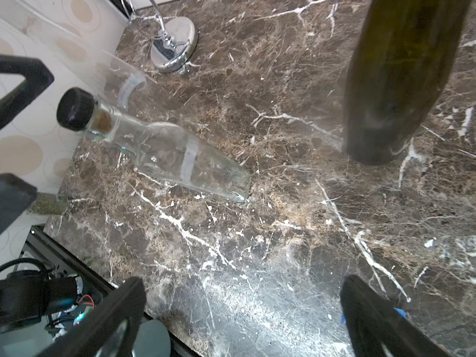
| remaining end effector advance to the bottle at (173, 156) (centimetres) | 14 |
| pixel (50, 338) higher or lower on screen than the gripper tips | lower |
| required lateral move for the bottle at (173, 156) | left |
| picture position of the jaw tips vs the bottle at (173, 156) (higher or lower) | lower |
